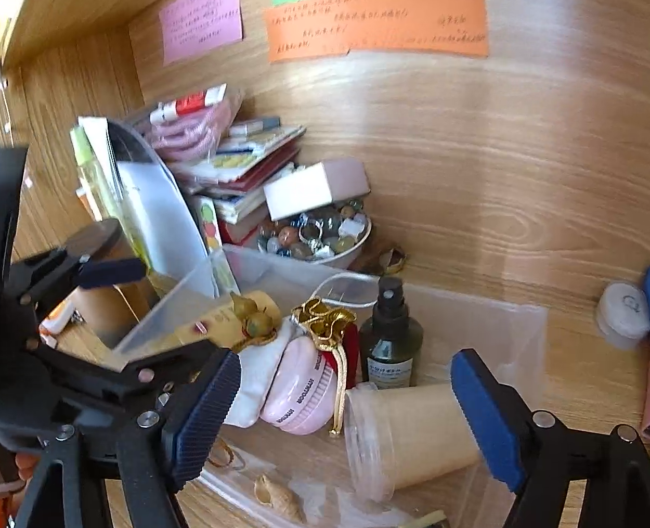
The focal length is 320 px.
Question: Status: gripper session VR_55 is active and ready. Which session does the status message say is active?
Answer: The active session is VR_55.

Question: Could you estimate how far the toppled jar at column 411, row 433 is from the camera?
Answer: roughly 13.3 cm

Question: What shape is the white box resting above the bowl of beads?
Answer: It is a rectangular block shape.

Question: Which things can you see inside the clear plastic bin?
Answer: The bin holds a dark spray bottle, a pink rounded container, a red and gold drawstring pouch, a plastic cup on its side, and a few other small items.

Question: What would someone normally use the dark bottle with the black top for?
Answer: Spraying a liquid

